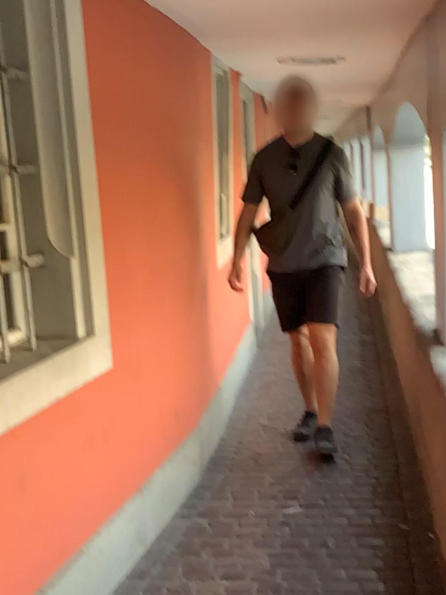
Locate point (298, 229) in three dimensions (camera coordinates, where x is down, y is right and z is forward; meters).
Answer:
(-0.32, 0.36, 4.51)

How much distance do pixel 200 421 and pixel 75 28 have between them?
207 cm

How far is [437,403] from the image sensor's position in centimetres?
332

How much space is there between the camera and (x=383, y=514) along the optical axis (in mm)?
3697

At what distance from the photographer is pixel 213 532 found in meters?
3.59

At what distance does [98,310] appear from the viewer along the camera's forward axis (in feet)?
10.1

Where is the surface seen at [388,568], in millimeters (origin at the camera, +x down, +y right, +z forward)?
(929, 565, 3199)

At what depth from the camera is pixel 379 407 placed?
16.0 ft

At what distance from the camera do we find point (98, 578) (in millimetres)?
3052

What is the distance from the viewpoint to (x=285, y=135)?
4486 mm

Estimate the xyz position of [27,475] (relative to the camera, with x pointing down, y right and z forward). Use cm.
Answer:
(49, -54, 265)

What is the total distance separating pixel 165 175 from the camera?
387cm

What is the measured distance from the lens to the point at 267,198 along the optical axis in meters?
4.50

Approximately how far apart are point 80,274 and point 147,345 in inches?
25.6
